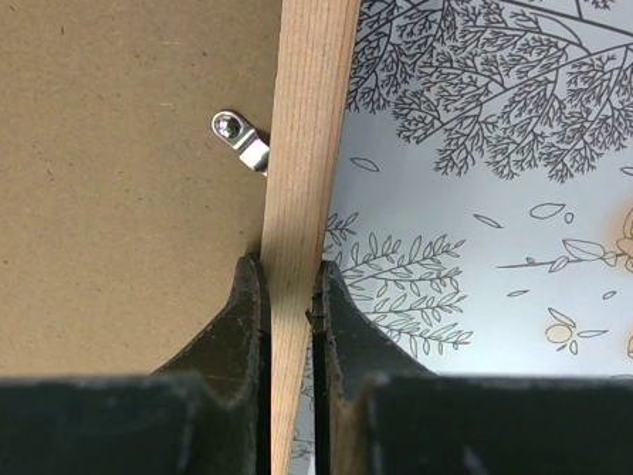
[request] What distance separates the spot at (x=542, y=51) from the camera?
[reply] 4.9 inches
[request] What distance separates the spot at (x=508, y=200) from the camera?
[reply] 5.8 inches
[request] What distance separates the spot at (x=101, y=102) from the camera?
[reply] 5.4 inches
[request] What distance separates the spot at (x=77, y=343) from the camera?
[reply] 7.1 inches
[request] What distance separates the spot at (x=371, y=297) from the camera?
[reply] 6.7 inches
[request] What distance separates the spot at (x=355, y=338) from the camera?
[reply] 3.7 inches
